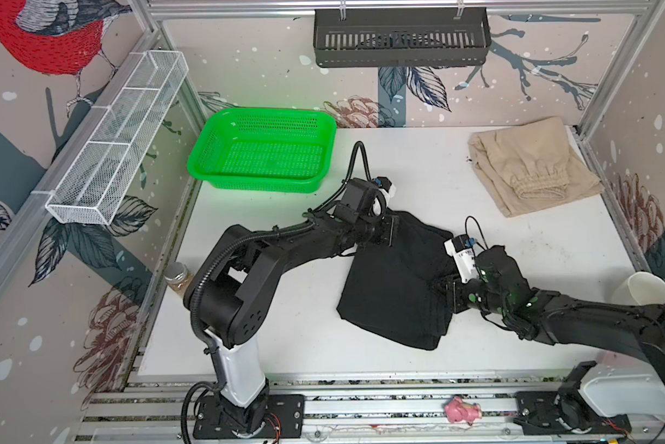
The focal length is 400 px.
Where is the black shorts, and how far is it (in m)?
(399, 292), 0.879 m
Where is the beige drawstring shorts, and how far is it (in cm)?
(525, 166), 107.7 cm
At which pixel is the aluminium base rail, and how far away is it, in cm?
(137, 423), 74.9 cm
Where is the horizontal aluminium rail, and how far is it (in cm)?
(536, 5), 92.2 cm
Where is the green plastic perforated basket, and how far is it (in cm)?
(256, 150), 119.0 cm
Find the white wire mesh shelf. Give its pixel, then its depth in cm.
(90, 192), 70.4 cm
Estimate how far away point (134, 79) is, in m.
0.85
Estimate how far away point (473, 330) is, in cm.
85.6
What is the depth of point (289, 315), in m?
0.88
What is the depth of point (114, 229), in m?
0.85
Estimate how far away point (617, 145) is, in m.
1.11
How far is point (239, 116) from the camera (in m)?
1.17
